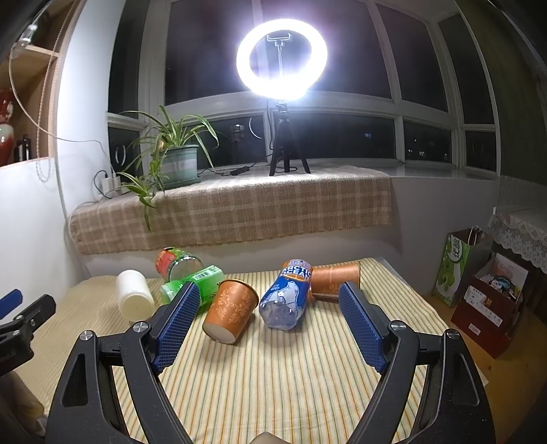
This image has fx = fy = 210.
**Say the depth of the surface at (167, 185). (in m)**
About 0.529 m.

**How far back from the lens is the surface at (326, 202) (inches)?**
About 18.4 in.

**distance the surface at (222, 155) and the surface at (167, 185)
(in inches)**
About 27.7 in.

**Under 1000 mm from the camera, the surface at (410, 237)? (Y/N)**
Y.

